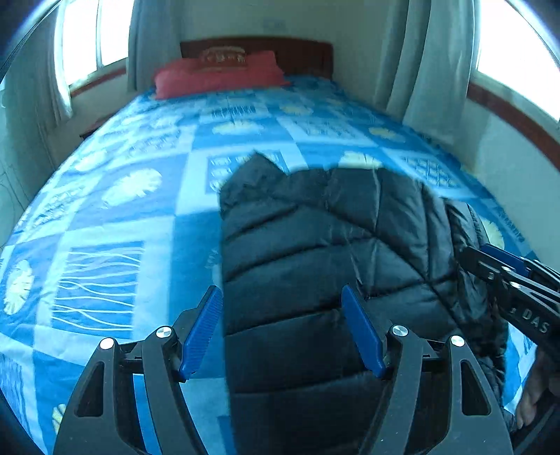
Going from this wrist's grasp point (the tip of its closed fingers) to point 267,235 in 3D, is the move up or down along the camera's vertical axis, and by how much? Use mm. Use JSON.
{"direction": "up", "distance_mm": 34}

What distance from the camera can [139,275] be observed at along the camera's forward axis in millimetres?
228

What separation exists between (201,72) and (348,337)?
1.42m

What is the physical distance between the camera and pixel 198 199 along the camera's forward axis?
1.089 ft

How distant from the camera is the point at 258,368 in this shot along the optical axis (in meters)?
0.12

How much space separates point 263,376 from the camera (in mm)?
111

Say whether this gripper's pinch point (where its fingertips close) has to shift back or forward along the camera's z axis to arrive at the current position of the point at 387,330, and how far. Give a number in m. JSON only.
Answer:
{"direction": "back", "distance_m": 0.060}

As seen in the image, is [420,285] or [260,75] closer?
[420,285]

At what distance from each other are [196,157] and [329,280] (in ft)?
1.36

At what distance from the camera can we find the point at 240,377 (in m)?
0.12

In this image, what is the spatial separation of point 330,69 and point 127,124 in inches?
60.12

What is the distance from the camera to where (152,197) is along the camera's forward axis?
0.33 m

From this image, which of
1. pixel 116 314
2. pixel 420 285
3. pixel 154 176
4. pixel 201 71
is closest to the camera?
pixel 420 285

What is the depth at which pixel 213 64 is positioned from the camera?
937 millimetres

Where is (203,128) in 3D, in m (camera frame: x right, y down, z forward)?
(-0.234, -0.318, 0.556)

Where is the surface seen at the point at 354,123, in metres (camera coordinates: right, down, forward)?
(0.261, -0.397, 0.666)

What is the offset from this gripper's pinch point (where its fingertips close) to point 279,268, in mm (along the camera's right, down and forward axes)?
(-1, -9, 30)

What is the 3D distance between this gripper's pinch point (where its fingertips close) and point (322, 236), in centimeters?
6.1

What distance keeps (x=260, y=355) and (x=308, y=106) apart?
2.953ft

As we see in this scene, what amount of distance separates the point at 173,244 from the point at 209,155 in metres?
0.25

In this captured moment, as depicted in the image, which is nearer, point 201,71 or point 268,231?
point 268,231

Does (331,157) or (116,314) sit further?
(331,157)

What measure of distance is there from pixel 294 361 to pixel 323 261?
0.07m

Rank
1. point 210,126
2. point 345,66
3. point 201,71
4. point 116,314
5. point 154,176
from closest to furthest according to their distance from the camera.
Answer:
point 116,314, point 154,176, point 210,126, point 201,71, point 345,66

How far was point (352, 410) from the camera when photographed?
0.280 feet

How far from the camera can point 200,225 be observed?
295 mm

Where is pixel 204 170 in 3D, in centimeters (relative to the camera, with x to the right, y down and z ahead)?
(-15.2, -12.6, 39.2)
